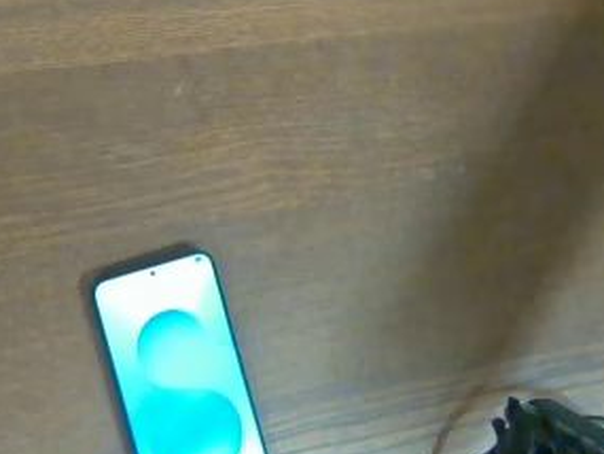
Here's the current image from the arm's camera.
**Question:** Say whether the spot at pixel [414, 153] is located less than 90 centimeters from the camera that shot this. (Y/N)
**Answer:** Y

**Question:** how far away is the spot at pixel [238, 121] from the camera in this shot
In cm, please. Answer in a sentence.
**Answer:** In camera coordinates, the spot at pixel [238, 121] has a depth of 43.8 centimeters.

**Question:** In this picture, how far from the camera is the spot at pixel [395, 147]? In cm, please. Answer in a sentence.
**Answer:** From where the picture was taken, the spot at pixel [395, 147] is about 48.4 centimeters away.

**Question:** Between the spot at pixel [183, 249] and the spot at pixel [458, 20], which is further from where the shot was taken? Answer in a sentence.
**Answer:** Looking at the spot at pixel [458, 20] and the spot at pixel [183, 249], the one further back is the spot at pixel [458, 20].

